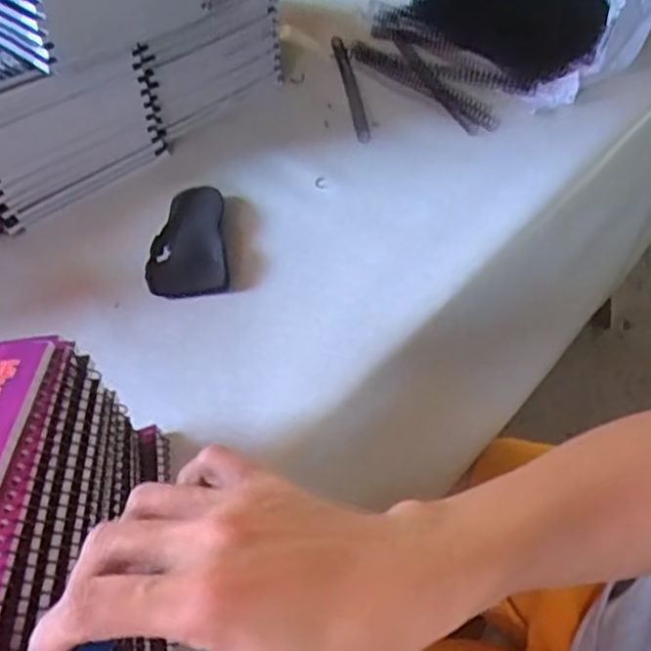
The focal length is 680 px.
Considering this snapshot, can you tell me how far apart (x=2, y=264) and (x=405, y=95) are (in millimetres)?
412

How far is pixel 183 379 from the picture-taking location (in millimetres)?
449

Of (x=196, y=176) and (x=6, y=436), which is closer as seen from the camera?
(x=6, y=436)

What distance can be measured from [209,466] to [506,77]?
547 millimetres

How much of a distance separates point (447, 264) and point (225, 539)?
322 mm

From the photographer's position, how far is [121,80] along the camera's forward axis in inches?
22.42

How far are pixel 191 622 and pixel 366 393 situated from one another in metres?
0.24

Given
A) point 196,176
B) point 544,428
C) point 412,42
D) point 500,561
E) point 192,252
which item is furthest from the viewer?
point 544,428

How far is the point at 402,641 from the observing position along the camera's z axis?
0.23 meters

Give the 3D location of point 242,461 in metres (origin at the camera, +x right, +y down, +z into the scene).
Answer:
(-0.033, 0.055, 0.275)

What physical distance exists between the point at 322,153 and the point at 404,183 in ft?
0.33

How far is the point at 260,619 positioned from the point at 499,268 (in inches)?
14.35

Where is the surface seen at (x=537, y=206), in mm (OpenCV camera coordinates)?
(168, -94, 541)

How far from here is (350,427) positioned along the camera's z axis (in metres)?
0.43

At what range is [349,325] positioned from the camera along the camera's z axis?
472mm

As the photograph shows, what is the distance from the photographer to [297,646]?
0.705ft

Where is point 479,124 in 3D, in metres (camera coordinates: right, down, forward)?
(0.142, -0.185, 0.627)

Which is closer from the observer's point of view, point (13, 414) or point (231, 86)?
point (13, 414)

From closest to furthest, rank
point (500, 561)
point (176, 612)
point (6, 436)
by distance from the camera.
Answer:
1. point (176, 612)
2. point (500, 561)
3. point (6, 436)

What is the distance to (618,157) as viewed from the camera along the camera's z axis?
24.51 inches

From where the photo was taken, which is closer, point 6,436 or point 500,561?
point 500,561

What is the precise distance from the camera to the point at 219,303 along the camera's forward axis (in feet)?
1.62

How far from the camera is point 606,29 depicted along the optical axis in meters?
0.64
